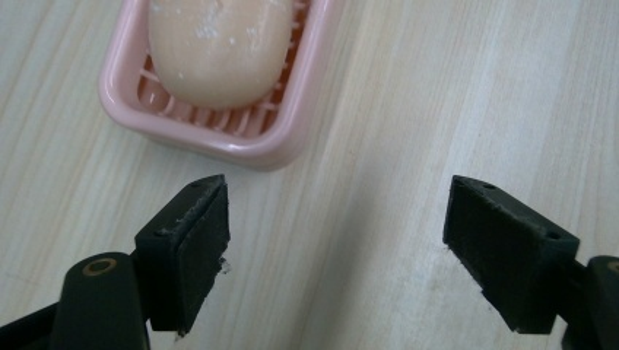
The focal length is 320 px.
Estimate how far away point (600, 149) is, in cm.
14.6
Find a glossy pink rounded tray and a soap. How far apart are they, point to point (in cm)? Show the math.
Glossy pink rounded tray: pixel (174, 124), depth ≈ 12.5 cm
Soap: pixel (219, 40), depth ≈ 11.4 cm
Offset across the image ≈ 3.6 cm
Depth offset = 12.5 − 11.4 = 1.1 cm
Straight-line distance = √(offset across the image² + depth offset²) = √(3.6² + 1.1²) = 3.8 cm
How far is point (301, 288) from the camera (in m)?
0.146
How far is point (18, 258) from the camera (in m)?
0.155
